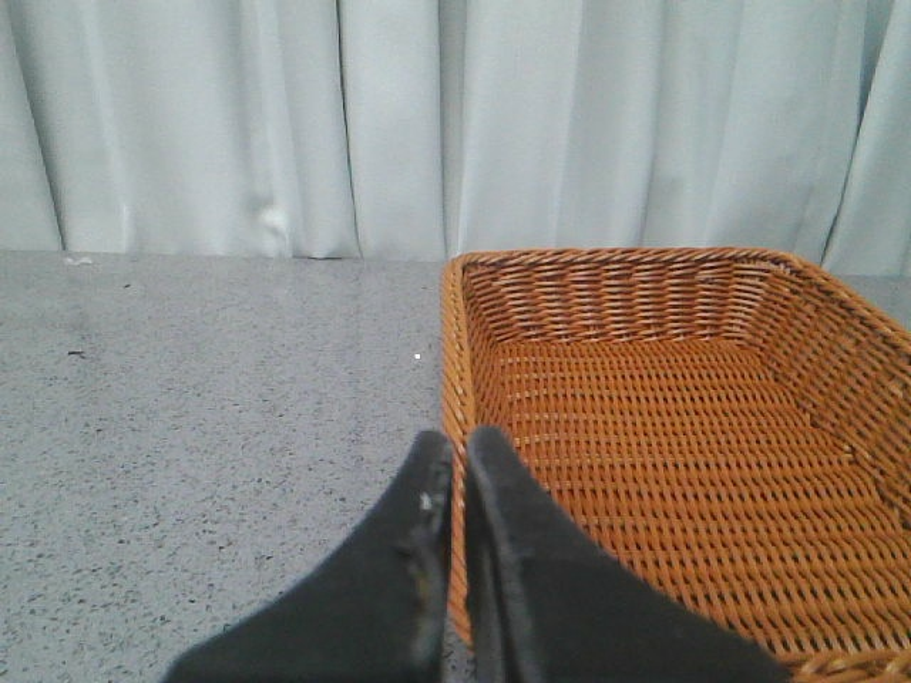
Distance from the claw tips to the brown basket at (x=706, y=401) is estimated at 12.7 inches.
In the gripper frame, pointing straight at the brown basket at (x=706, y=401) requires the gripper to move down.
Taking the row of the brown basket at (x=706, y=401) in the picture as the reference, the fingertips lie below it.
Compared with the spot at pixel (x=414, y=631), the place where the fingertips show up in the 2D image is higher.
